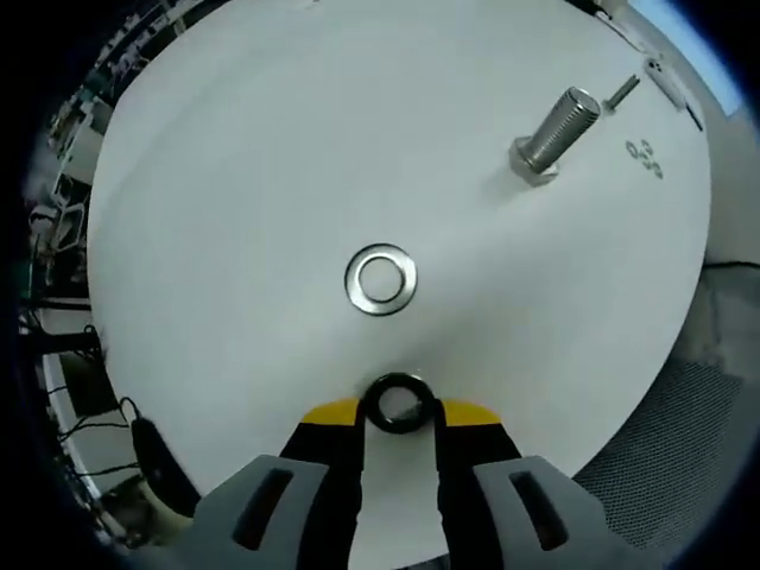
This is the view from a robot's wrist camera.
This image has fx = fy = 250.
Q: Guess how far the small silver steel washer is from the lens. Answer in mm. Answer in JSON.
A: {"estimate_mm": 127}
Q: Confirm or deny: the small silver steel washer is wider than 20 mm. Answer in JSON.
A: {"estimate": true}
